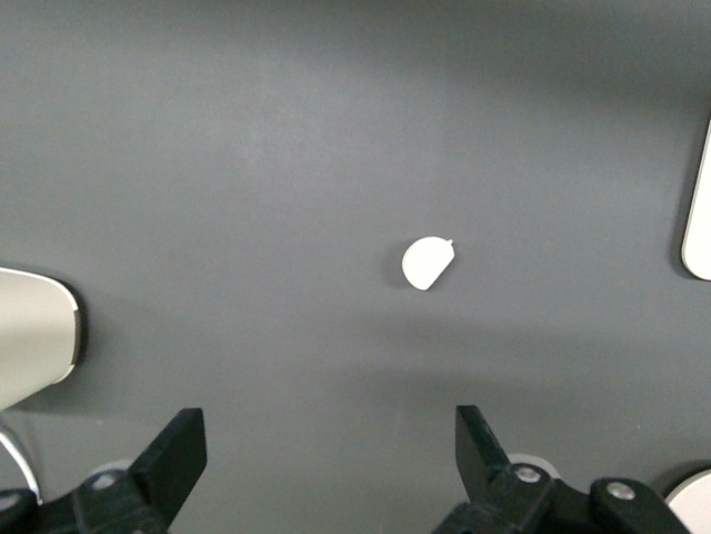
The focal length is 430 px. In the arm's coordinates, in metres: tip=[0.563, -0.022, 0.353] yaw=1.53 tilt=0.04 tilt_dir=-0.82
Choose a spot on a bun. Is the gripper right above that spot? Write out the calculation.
Bun: pixel (427, 263)
Where the gripper would land: (358, 288)
Offset right in the image ≈ 0.079 m
Offset up in the image ≈ 0.032 m
Image right, in the arm's axes = (cos(yaw), sin(yaw)) = (cos(1.53), sin(1.53)) = (0.041, 0.999)
Image up, in the arm's axes = (-sin(yaw), cos(yaw)) = (-0.999, 0.041)
Move = offset right × image right + offset up × image up = 0.079 × (0.041, 0.999) + 0.032 × (-0.999, 0.041) = (-0.029, 0.080) m
Target = tip + move = (0.563, -0.022) + (-0.029, 0.080) = (0.534, 0.058) m
Distance to move = √((-0.029)² + 0.080²) = 0.085 m
Lined up (within 0.02 m)? 0.085 ≥ 0.02, so no
